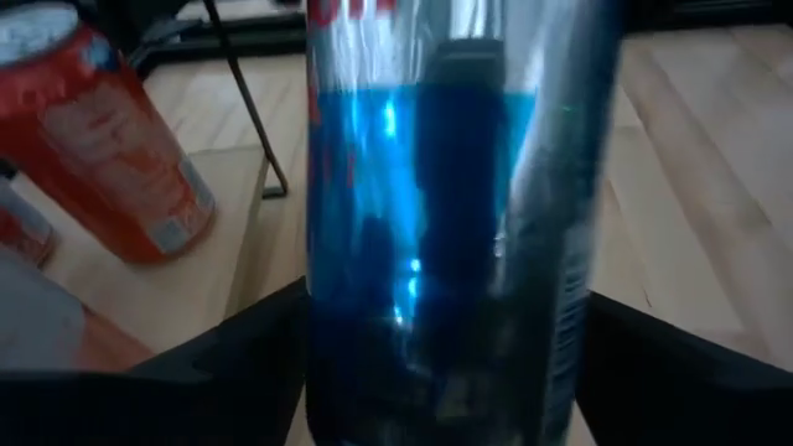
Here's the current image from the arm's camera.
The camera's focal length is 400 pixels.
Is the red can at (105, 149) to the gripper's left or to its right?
left

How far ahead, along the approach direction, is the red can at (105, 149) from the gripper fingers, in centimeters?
about 8.0 cm

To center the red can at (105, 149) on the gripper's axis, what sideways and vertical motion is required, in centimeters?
left by 14.0 cm and up by 2.8 cm

